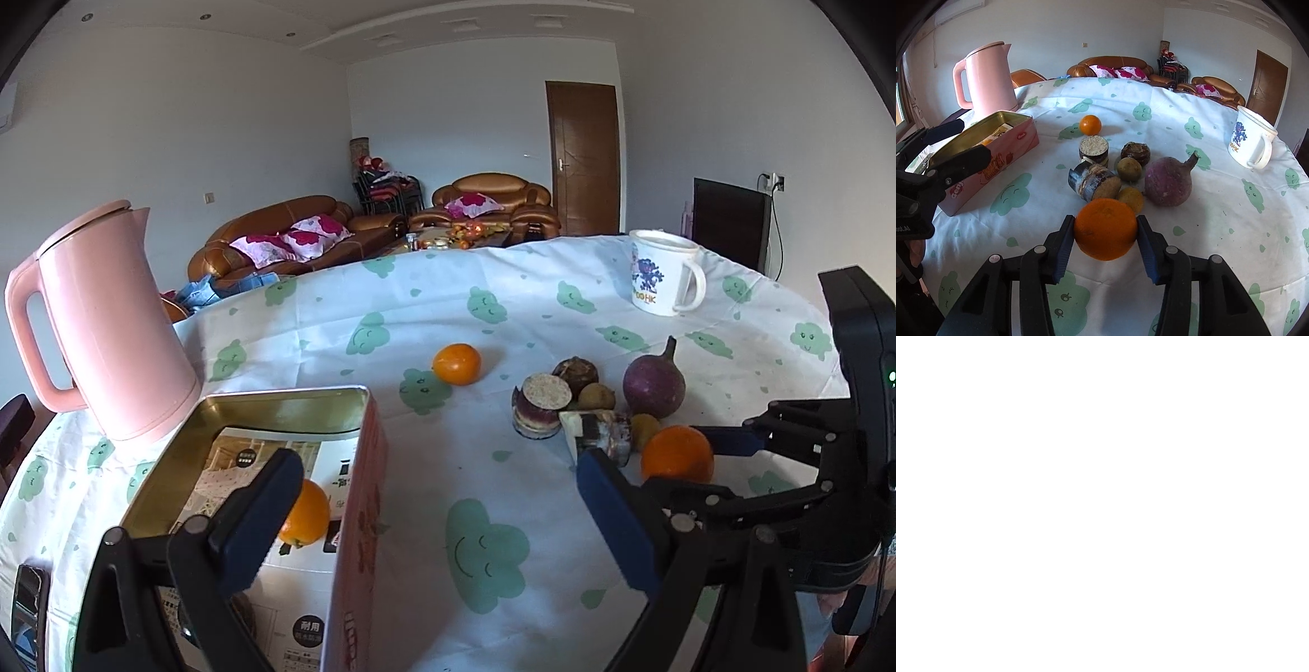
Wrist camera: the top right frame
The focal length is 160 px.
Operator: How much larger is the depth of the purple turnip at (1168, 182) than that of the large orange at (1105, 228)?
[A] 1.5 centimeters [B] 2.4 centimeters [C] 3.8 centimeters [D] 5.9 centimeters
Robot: C
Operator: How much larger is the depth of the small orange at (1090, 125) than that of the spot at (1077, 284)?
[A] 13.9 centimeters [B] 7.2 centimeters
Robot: A
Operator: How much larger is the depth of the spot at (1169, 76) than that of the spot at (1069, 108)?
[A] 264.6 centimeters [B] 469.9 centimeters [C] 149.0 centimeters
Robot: A
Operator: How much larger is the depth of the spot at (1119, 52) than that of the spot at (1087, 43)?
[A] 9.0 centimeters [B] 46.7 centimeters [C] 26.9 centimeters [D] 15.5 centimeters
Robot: B
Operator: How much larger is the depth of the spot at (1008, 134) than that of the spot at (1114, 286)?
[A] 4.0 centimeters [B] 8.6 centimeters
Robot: B
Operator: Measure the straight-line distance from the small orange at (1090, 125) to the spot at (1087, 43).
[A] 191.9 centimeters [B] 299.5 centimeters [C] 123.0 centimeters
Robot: B
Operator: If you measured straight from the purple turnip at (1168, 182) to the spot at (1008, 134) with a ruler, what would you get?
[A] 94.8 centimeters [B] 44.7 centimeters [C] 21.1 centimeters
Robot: C
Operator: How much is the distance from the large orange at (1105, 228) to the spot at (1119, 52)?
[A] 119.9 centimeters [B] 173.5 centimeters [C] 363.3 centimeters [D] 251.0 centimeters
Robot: C
